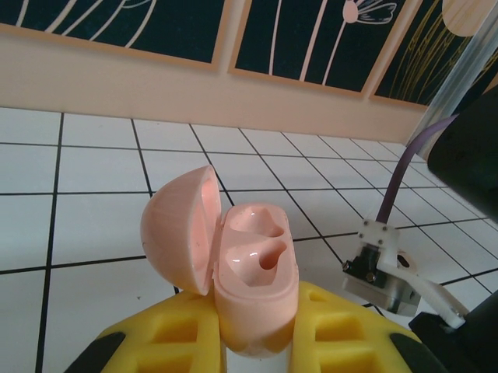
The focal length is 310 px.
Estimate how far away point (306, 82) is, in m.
0.604
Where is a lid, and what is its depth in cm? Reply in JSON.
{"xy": [182, 215], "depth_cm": 6.8}
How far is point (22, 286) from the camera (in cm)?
23.7
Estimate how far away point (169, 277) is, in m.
0.068
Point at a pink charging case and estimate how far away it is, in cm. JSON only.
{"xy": [192, 248], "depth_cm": 6.4}
